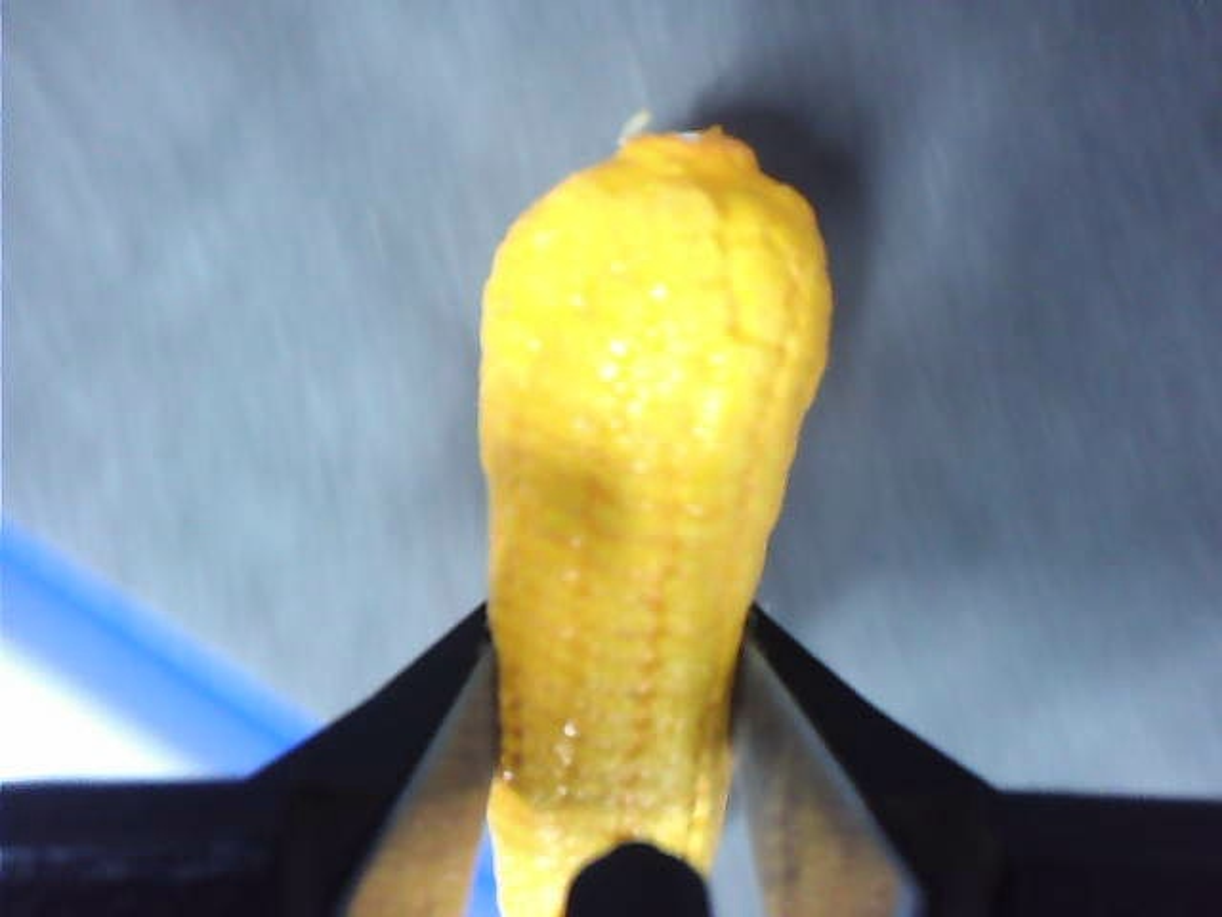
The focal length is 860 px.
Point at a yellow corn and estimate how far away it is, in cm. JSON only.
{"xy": [659, 295], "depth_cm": 9.0}
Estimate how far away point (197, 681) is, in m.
0.168
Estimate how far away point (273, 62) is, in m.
0.125
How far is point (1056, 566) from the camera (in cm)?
14.4
